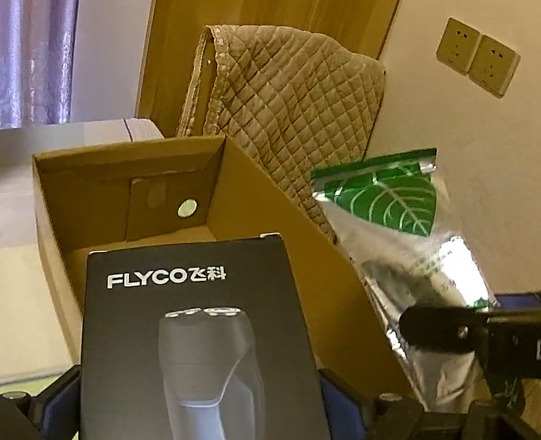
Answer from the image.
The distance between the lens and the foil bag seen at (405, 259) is 21 centimeters.
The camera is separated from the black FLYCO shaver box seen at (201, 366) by 13 centimeters.
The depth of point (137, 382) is 12 centimeters.
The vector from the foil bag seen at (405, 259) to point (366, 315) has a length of 15 centimeters.
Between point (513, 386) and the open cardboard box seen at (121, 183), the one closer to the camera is point (513, 386).
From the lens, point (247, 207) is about 47 centimeters away.
